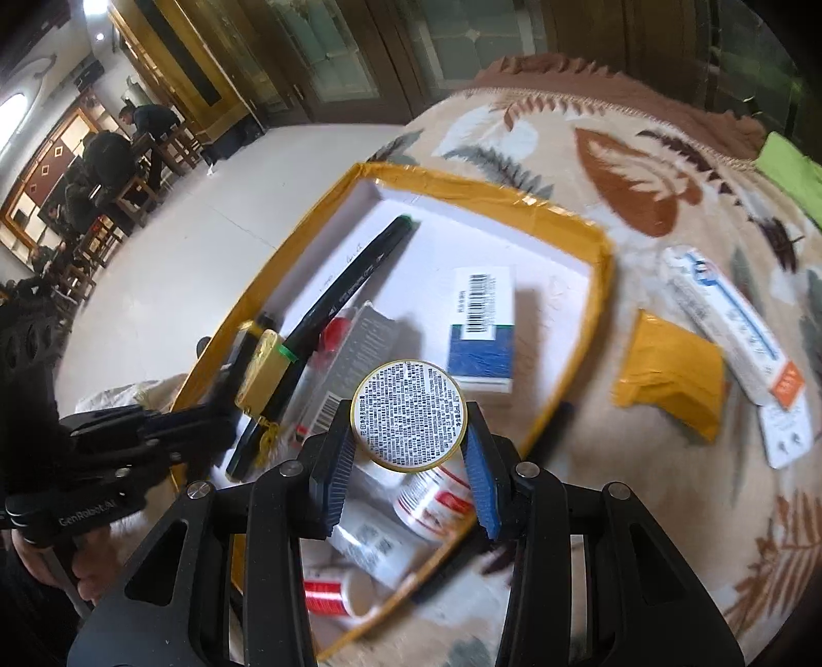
1. Suppose the camera sits at the origin with axes x right, y down, z forward. Where, in centimetres, is the yellow packet?
(13.9, 2.3, 12.1)
